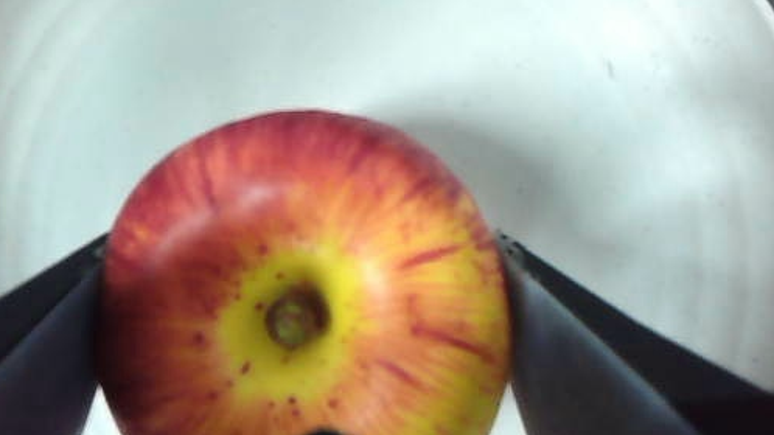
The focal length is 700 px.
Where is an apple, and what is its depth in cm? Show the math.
Pixel: (302, 283)
Edges: (101, 301), (505, 301)
Size in pixels = 505 - 101 = 404 px
Physical size ≈ 6.2 cm
Distance from the camera = focal length · physical size / size in pixels = 700 · 6.2 / 404 = 10.7 cm
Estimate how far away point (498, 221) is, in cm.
15.8
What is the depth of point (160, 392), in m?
0.10
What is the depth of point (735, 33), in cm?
13.7
